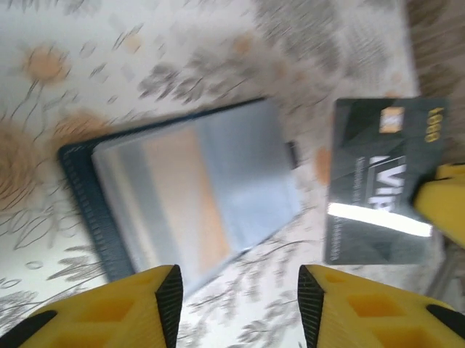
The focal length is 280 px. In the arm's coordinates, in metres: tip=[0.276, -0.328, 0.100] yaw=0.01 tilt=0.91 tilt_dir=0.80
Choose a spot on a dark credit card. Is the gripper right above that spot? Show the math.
Dark credit card: at (381, 180)
Spot straight below the gripper: (145, 256)
Error right in the image ≈ 0.079 m
Error up in the image ≈ 0.036 m
Image right, in the arm's axes = (cos(yaw), sin(yaw)) = (cos(0.01), sin(0.01)) = (1.000, 0.010)
Image up, in the arm's axes = (-sin(yaw), cos(yaw)) = (-0.010, 1.000)
Move = error right · image right + error up · image up = 0.079 · (1.000, 0.010) + 0.036 · (-0.010, 1.000) = (0.079, 0.037) m
Goal = tip + move = (0.276, -0.328) + (0.079, 0.037) = (0.355, -0.291) m
Length of the move = √(0.079² + 0.037²) = 0.087 m
Lined up (within 0.02 m)? 0.087 ≥ 0.02, so no
